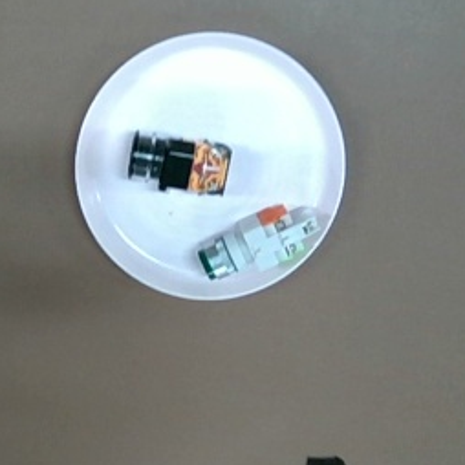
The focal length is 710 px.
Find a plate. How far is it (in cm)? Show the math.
Location: (226, 88)
Endpoints: (75, 166), (345, 166)
Size in the image = 345 - 75 = 270 px
Actual size ~ 18.6 cm
Distance = focal length * actual size / size in the image = 710 * 18.6 / 270 = 48.9 cm
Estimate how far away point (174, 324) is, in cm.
52.8
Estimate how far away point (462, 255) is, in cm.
50.9
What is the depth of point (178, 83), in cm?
48.6
